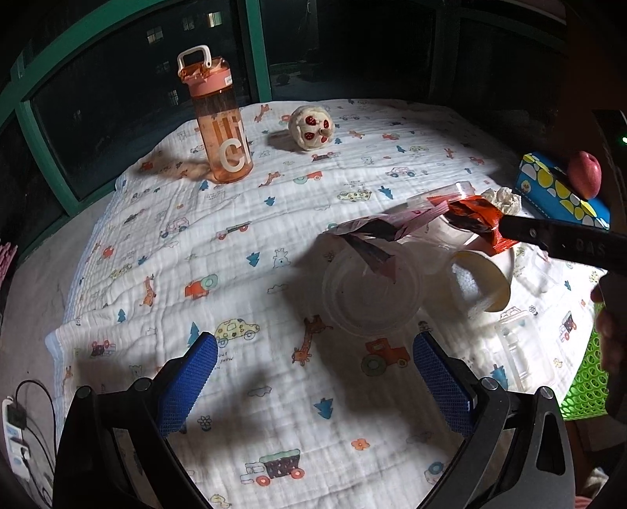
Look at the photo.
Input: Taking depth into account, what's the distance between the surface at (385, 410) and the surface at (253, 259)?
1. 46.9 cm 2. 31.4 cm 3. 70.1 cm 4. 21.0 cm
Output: 4
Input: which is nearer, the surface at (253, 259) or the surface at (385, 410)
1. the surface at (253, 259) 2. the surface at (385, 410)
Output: 2
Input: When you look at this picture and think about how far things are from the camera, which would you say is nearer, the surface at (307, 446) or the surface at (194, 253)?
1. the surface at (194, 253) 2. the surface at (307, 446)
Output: 2
